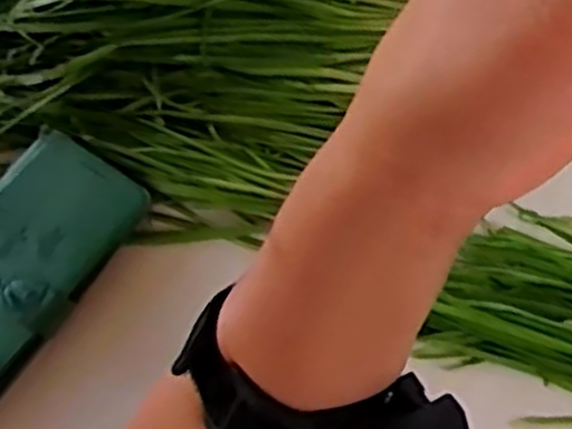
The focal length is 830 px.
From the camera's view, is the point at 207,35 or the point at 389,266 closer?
the point at 389,266

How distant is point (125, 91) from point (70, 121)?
0.03 meters

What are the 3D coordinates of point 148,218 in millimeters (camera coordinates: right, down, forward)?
(-73, 2, 469)

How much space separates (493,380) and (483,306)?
0.120ft

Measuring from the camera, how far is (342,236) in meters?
0.21

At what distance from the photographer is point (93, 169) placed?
0.46 meters

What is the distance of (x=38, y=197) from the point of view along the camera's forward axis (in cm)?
46.0

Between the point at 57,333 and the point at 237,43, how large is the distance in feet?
0.59

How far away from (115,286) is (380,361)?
23.2 cm

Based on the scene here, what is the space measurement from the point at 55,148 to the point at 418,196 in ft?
1.03

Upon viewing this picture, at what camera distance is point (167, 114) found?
0.48 metres

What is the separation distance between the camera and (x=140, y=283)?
47.1 cm

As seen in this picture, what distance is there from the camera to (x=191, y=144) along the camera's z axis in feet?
1.56

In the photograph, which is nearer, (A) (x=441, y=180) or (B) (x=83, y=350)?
(A) (x=441, y=180)

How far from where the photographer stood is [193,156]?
1.552 feet

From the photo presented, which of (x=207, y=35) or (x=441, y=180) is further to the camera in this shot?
(x=207, y=35)

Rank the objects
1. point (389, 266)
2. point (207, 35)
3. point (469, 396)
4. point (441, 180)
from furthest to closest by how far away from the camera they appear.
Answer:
point (207, 35)
point (469, 396)
point (389, 266)
point (441, 180)

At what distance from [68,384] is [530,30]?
377 millimetres

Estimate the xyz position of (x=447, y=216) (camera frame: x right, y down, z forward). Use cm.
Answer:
(4.1, 0.0, 20.7)

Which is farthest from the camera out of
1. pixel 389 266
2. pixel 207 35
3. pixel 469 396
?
pixel 207 35

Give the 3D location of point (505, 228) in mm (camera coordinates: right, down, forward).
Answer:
(116, 7, 428)

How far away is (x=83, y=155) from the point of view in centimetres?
46.7

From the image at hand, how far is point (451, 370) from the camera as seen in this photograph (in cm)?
40.2
